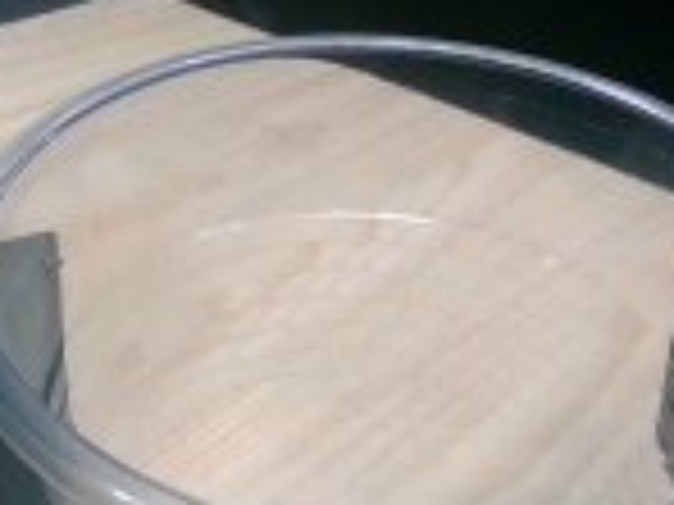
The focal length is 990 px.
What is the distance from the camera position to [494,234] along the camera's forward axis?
0.132m

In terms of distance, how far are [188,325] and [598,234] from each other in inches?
2.09

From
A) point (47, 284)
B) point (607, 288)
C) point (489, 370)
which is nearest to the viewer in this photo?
point (47, 284)

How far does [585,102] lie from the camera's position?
0.113 meters

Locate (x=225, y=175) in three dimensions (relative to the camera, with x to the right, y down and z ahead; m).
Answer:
(-0.014, -0.009, 0.120)

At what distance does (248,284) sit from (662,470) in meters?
0.058

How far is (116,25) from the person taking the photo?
522mm

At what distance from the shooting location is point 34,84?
45.0cm

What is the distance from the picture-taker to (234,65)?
0.363 feet

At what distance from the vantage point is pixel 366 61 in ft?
0.387

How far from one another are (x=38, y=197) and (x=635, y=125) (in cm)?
6.3

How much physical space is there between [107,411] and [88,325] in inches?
0.55

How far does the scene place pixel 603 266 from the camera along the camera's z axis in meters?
0.121

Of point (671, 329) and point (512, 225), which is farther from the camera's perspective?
point (512, 225)

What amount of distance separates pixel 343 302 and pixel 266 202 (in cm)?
2.2

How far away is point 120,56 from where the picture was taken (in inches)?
19.16

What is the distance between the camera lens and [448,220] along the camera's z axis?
133 mm

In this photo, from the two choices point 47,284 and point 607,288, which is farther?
point 607,288

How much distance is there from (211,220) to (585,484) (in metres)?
0.056

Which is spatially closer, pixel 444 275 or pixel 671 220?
pixel 671 220

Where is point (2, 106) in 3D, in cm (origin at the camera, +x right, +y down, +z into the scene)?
(-14.7, -6.4, 42.6)

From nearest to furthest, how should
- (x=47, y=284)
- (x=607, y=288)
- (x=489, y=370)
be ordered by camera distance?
(x=47, y=284), (x=607, y=288), (x=489, y=370)

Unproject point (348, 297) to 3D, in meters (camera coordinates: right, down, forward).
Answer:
(0.001, 0.007, 0.141)
